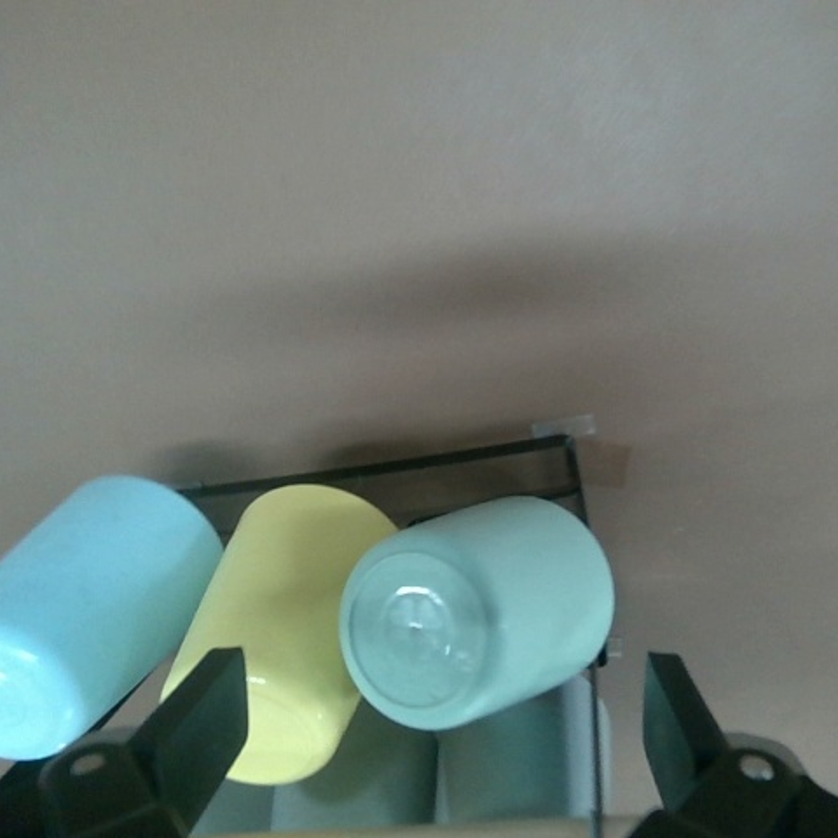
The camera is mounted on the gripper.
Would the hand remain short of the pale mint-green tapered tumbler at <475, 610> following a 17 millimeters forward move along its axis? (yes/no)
yes
